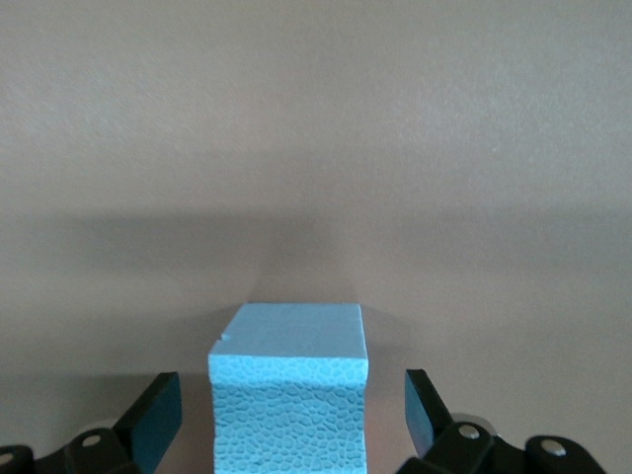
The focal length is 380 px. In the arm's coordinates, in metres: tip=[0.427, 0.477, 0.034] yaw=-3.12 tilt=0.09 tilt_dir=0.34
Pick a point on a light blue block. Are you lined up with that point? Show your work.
Light blue block: at (289, 396)
Going straight down, the gripper lands at: (293, 377)
Gap right in the picture ≈ 0.002 m
Gap up in the picture ≈ 0.005 m, after correcting for the viewing angle (in raw pixels, the point is below the landing spot)
Picture right, in the arm's axes = (cos(yaw), sin(yaw)) = (cos(-3.12), sin(-3.12)) = (-1.000, -0.022)
Picture up, in the arm's axes = (-sin(yaw), cos(yaw)) = (0.022, -1.000)
Move = gap right × picture right + gap up × picture up = 0.002 × (-1.000, -0.022) + 0.005 × (0.022, -1.000) = (-0.002, -0.005) m
Target = tip + move = (0.427, 0.477) + (-0.002, -0.005) = (0.425, 0.472) m
Distance to move = √((-0.002)² + (-0.005)²) = 0.005 m
Lined up (within 0.02 m)? 0.005 < 0.02, so yes
